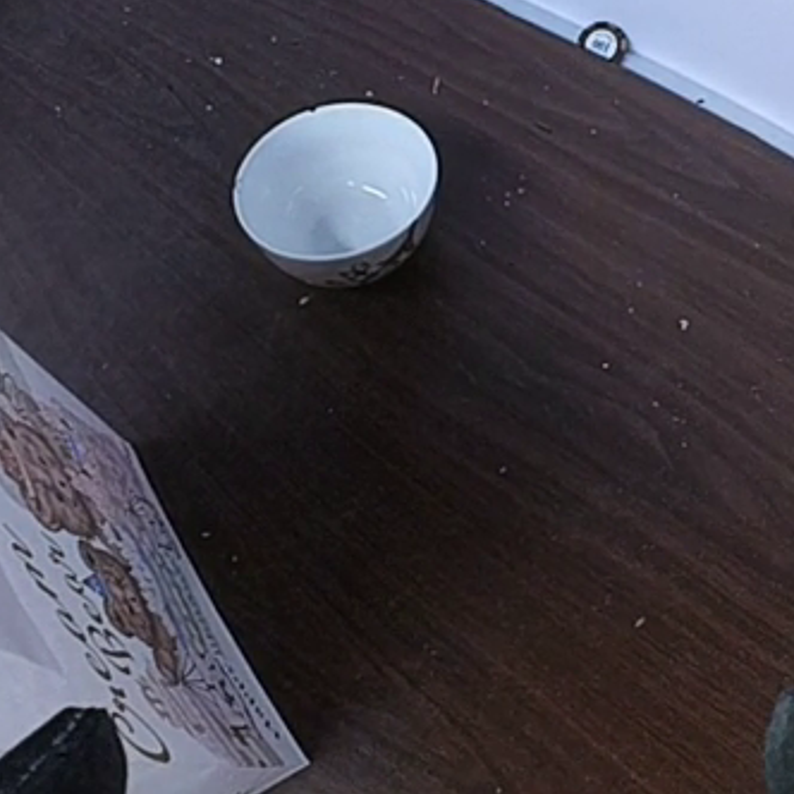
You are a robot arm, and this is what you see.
Is the pointing axis of your fingers within 2.9 centimetres of the small bowl near <338, 182>? Reply YES or NO. -> NO
Compared with the jaws, is the white paper bag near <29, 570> on the left or the right? -> Measured against the claw, the white paper bag lies left.
In gripper-forward terms, how far away is the white paper bag from the tips? -> Along where the gripper points, the separation between its tips and the white paper bag is 9.8 centimetres.
Distance from the jaw tips to the small bowl near <338, 182> along the approach axis? -> The remaining forward travel before the fingers are even with the small bowl near <338, 182> is 42.9 centimetres.
